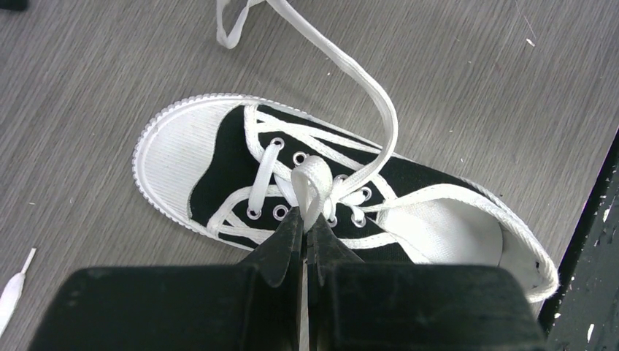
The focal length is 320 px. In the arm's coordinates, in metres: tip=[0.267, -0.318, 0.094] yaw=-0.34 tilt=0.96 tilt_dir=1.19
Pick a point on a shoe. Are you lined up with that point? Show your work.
Shoe: pixel (239, 159)
Spot straight below the gripper: (298, 211)
Gap right in the picture ≈ -0.034 m
Gap up in the picture ≈ 0.031 m
Picture right, in the arm's axes = (cos(yaw), sin(yaw)) = (cos(-0.34), sin(-0.34)) = (0.943, -0.333)
Picture up, in the arm's axes = (-sin(yaw), cos(yaw)) = (0.333, 0.943)
Move = gap right × picture right + gap up × picture up = -0.034 × (0.943, -0.333) + 0.031 × (0.333, 0.943) = (-0.022, 0.041) m
Goal = tip + move = (0.267, -0.318) + (-0.022, 0.041) = (0.245, -0.277) m
Distance to move = √((-0.022)² + 0.041²) = 0.047 m
Lined up (within 0.02 m)? 0.047 ≥ 0.02, so no
